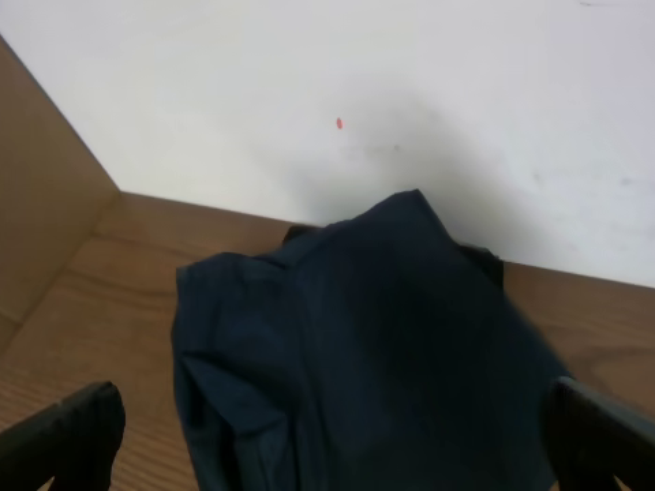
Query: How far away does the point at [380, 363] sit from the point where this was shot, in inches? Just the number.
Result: 14.0
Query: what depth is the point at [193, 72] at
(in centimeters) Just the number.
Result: 40.3
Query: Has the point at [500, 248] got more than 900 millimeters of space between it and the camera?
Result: no
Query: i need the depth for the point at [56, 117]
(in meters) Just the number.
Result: 0.504
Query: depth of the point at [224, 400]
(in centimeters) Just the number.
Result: 33.0
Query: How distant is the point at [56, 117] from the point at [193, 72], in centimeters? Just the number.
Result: 21.2
